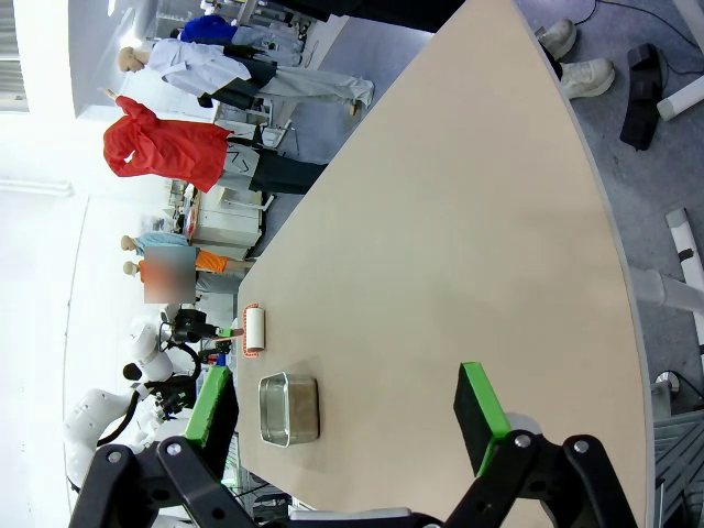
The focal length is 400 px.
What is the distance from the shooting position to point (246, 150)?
237.8cm

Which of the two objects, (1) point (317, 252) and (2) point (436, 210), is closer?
(2) point (436, 210)

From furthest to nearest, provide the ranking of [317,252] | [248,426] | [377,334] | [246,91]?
1. [246,91]
2. [248,426]
3. [317,252]
4. [377,334]

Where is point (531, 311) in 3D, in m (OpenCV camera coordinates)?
(0.139, 0.031, 0.288)

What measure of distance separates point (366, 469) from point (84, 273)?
4.66 metres

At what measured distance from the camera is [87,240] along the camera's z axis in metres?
3.98

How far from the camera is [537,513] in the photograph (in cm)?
24.2

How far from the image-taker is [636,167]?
2.876 feet

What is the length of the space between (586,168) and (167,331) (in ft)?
3.48

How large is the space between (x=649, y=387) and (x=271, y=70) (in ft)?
7.59

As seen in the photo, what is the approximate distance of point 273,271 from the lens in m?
0.94

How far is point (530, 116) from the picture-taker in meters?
0.30

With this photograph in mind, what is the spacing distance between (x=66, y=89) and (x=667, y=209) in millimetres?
4957

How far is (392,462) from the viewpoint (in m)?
0.43

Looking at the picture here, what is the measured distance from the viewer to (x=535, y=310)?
286 millimetres

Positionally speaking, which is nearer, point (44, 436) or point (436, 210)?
point (436, 210)

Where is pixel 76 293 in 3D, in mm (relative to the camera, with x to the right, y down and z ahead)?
(-3186, 249, 3784)
